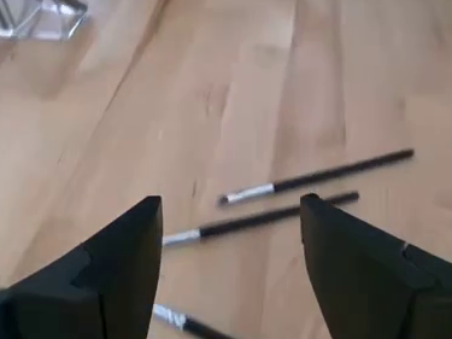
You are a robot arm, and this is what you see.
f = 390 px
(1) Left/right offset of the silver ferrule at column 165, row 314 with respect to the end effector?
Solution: 2.7cm left
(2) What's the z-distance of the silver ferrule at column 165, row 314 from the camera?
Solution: around 20.6cm
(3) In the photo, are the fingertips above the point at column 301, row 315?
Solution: yes
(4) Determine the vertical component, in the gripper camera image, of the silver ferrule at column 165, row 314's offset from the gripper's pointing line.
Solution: 9.7cm down
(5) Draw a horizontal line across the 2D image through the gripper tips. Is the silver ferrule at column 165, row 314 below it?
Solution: yes
